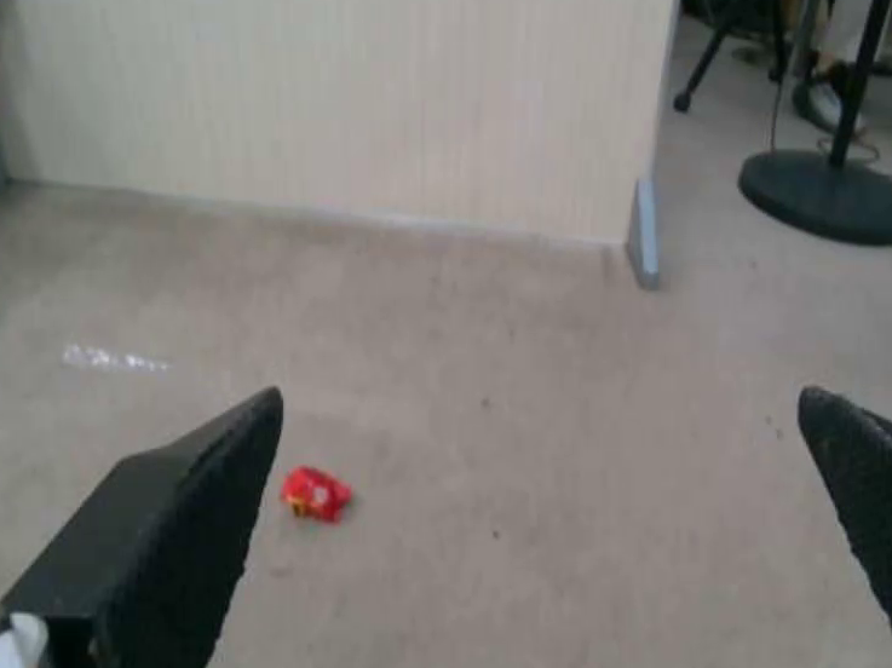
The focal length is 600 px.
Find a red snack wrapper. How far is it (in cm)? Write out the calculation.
Pixel: (318, 495)
Endpoints: (285, 481), (342, 509)
Size in the image = √((342 − 285)² + (509 − 481)²) = 64 px
Physical size ≈ 6.3 cm
Distance = focal length × physical size ÷ size in the image = 600 × 6.3 ÷ 64 = 59.1 cm
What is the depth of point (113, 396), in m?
0.72
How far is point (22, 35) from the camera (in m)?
1.06
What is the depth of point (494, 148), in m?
1.09
